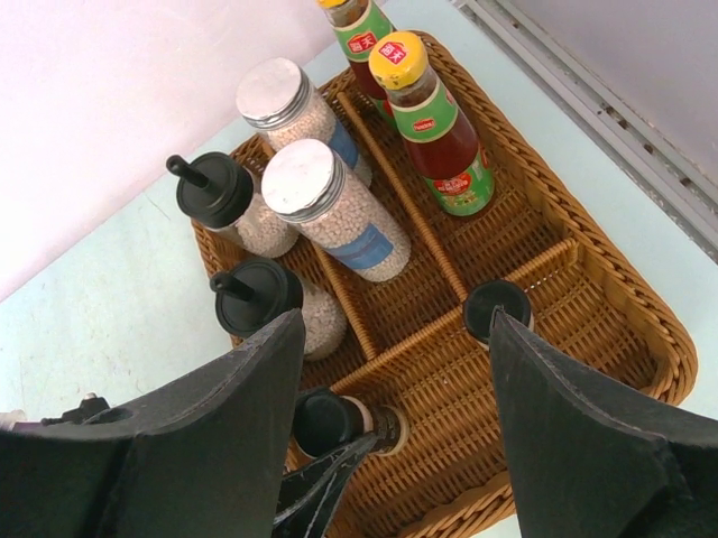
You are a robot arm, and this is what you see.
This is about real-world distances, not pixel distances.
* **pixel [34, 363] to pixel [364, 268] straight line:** 46.5 cm.
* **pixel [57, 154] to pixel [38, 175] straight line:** 3.6 cm.
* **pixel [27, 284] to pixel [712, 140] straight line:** 80.2 cm.
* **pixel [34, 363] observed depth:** 61.8 cm.
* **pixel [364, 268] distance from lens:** 40.6 cm.
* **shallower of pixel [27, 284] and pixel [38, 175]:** Pixel [38, 175].
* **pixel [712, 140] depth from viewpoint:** 37.4 cm.
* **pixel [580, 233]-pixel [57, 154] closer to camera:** Pixel [580, 233].
